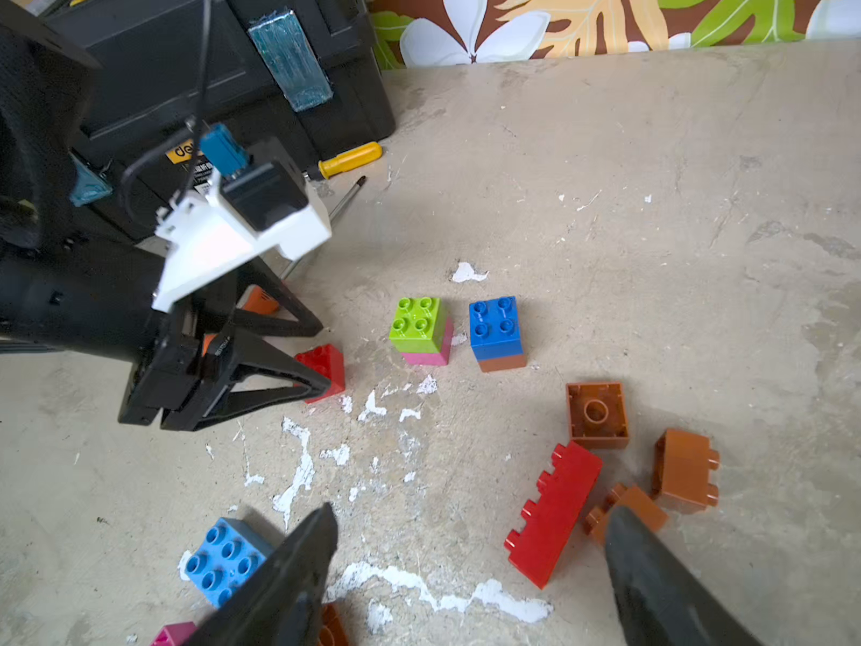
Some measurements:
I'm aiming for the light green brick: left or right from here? left
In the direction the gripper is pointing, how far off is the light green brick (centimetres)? 15.5
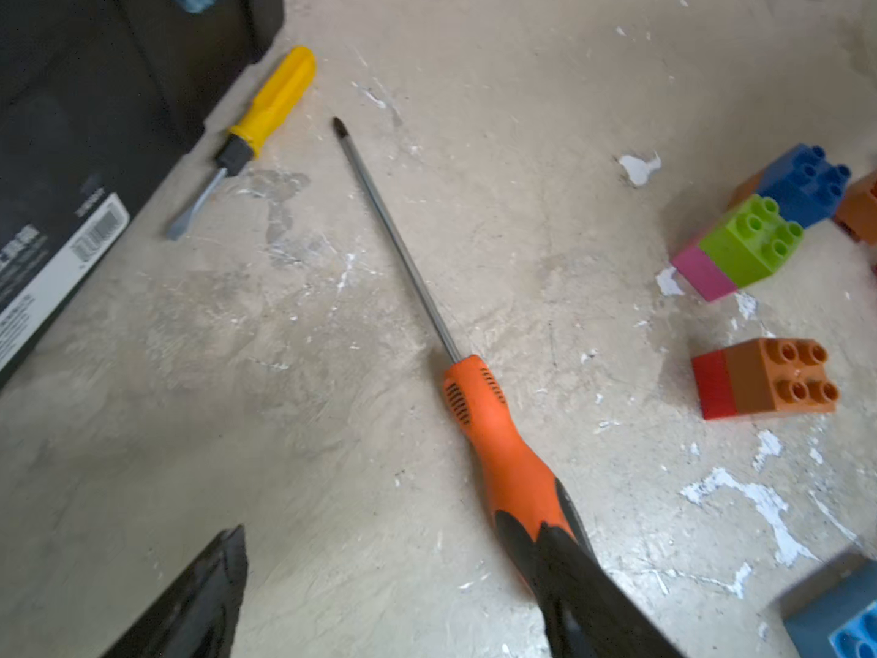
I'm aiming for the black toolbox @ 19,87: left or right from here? left
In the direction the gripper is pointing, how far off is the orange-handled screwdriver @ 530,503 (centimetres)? 5.2
